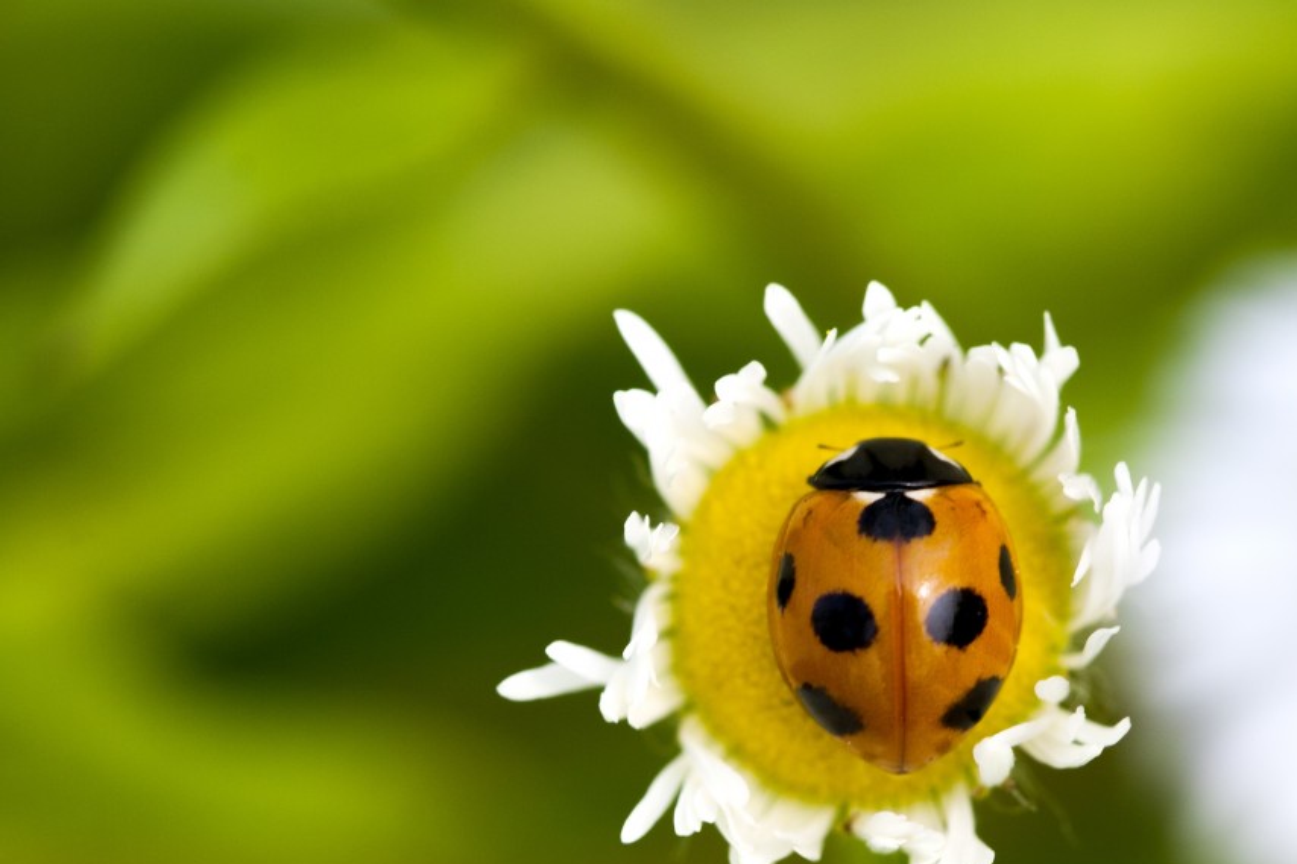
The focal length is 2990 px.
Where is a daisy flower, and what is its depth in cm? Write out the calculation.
Location: (735, 585)
Opposite edges: (691, 831), (1047, 318)
Size in pixels = sqrt((1047 - 691)**2 + (831 - 318)**2) = 624 px
Physical size ~ 1.3 cm
Distance from the camera = focal length * physical size / size in pixels = 2990 * 1.3 / 624 = 6.2 cm
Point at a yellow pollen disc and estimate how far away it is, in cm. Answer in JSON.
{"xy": [744, 591], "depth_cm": 6.5}
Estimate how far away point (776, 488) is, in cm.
6.5
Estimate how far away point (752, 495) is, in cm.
6.5
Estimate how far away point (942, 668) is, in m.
0.06
